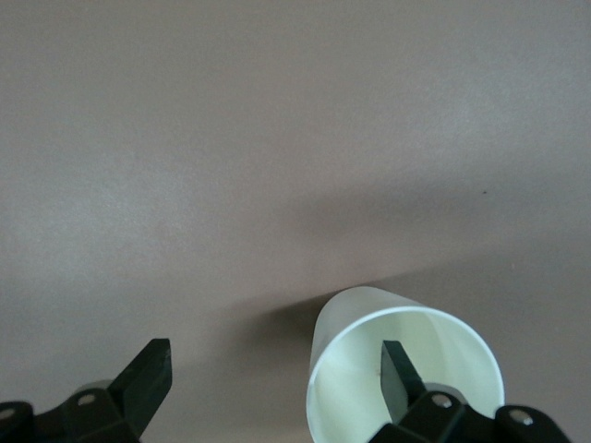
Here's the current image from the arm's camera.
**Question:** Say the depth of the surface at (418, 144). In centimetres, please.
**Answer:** It's 21.6 centimetres away.

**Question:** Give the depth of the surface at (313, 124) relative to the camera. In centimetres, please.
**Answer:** It's roughly 21.4 centimetres from the lens.

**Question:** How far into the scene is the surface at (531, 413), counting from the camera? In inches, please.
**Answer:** I'd say 3.9 inches.

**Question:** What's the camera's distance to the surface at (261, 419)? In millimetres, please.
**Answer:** It's about 220 millimetres away.

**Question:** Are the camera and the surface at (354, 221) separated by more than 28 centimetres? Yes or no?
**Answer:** no

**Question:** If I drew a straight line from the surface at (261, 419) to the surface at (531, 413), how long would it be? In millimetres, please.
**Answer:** Just about 164 millimetres.

